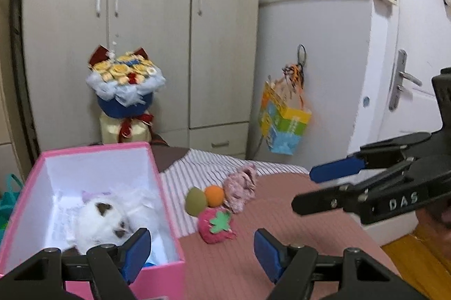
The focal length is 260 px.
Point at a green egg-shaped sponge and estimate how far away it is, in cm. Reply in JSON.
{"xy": [196, 199], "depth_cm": 45.2}
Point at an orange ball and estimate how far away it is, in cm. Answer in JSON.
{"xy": [213, 192], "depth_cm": 47.6}
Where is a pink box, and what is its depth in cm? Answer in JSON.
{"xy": [59, 177], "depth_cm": 44.5}
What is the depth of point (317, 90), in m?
0.85
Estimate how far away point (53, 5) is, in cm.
72.2
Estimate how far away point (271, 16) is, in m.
1.04
